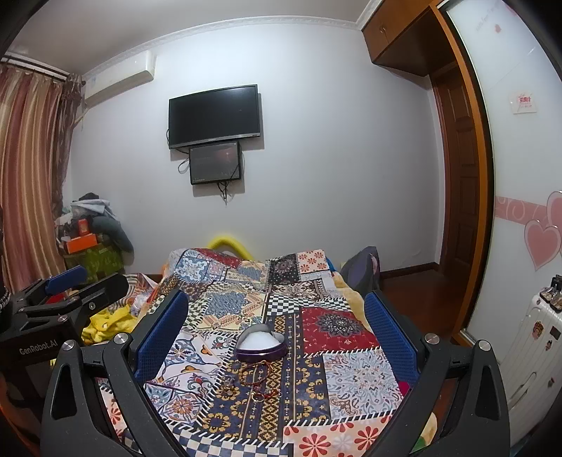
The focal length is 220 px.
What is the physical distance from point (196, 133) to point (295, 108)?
2.583 ft

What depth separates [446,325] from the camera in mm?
1053

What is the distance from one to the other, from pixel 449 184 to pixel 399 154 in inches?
23.43

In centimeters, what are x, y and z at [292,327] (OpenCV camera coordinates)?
(4.3, 21.8, 46.9)

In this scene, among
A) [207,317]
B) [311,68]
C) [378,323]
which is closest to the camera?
[378,323]

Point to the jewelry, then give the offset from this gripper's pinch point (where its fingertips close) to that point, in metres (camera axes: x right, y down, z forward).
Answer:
(256,378), offset (-0.032, 0.221, 0.193)

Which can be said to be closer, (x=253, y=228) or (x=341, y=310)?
(x=341, y=310)

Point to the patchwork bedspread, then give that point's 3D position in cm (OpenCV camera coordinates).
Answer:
(354,372), at (13.7, 23.6, 29.3)

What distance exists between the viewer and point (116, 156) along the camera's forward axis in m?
1.508

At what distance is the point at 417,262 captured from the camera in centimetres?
182.8

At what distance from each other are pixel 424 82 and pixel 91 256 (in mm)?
3444

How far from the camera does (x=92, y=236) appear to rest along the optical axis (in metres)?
1.261

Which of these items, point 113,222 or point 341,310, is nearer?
point 341,310

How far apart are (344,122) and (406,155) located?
0.654 m

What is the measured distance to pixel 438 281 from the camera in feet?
5.264

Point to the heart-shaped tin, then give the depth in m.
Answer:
(260,346), 0.393 m

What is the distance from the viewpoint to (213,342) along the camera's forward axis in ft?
1.446

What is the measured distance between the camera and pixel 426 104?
147.5 centimetres

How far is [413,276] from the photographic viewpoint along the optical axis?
178.8 cm

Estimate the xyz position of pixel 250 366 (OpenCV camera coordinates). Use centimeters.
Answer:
(-4.3, 24.8, 34.9)
